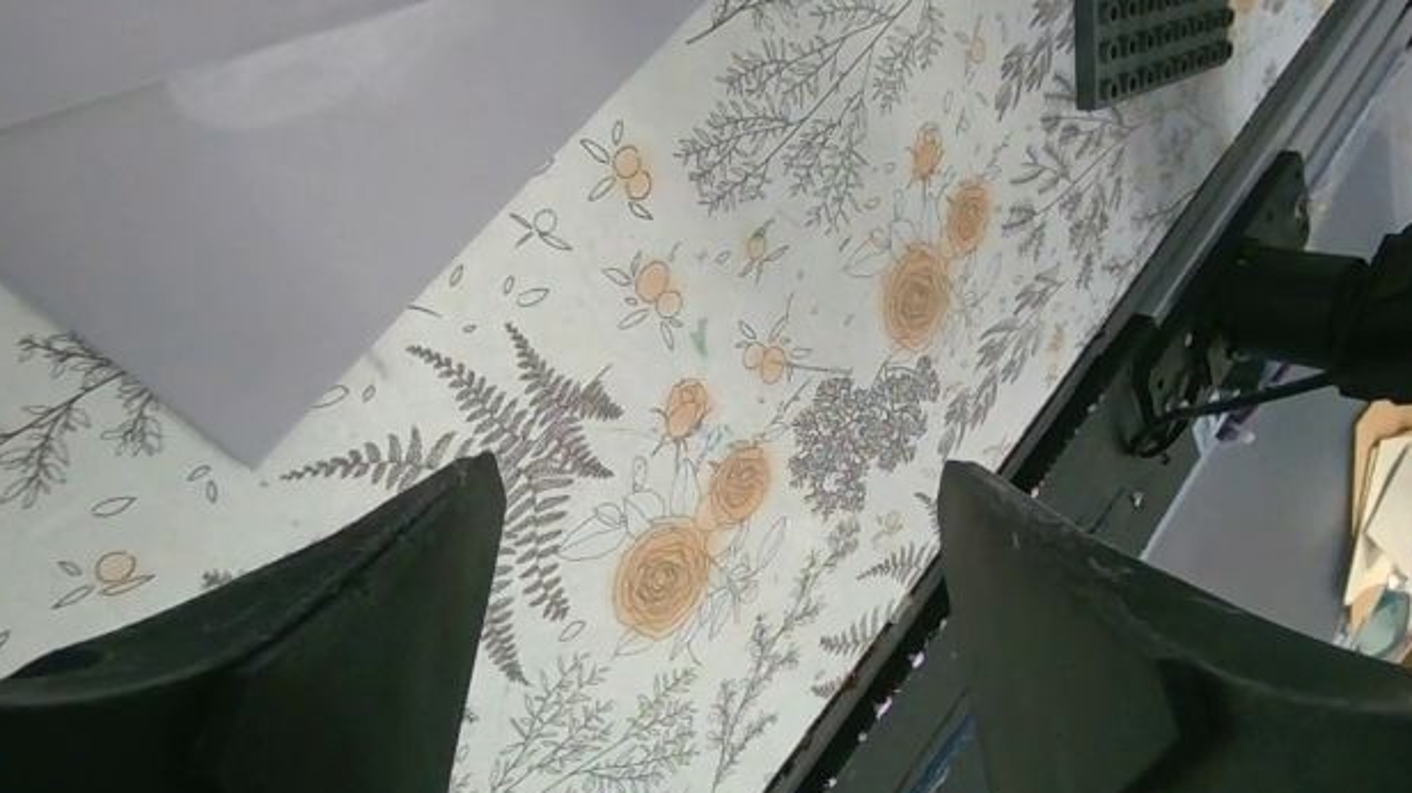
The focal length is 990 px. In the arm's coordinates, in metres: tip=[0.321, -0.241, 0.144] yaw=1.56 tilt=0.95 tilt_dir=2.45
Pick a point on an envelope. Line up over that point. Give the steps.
Envelope: at (223, 212)
Where the gripper would land: (374, 356)
Gap right in the picture ≈ -0.032 m
Gap up in the picture ≈ 0.038 m
Picture right, in the arm's axes = (cos(yaw), sin(yaw)) = (cos(1.56), sin(1.56)) = (0.011, 1.000)
Picture up, in the arm's axes = (-sin(yaw), cos(yaw)) = (-1.000, 0.011)
Move = gap right * picture right + gap up * picture up = -0.032 * (0.011, 1.000) + 0.038 * (-1.000, 0.011) = (-0.038, -0.032) m
Goal = tip + move = (0.321, -0.241) + (-0.038, -0.032) = (0.283, -0.273) m
Distance to move = sqrt((-0.038)^2 + (-0.032)^2) = 0.050 m
Lined up to begin with (within 0.02 m)? 0.050 >= 0.02, so no
